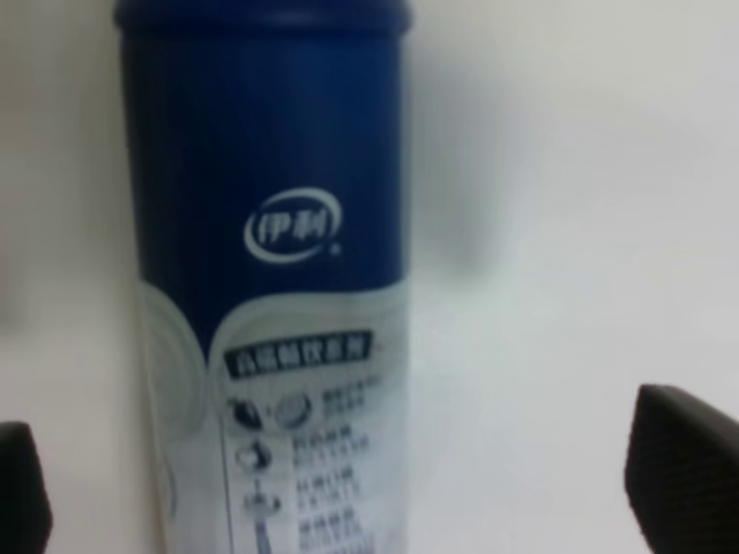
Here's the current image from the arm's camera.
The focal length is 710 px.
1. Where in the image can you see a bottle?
(274, 278)
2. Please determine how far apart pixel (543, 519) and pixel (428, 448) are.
approx 1.6 inches
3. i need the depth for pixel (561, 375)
Looks like 6.9 inches.
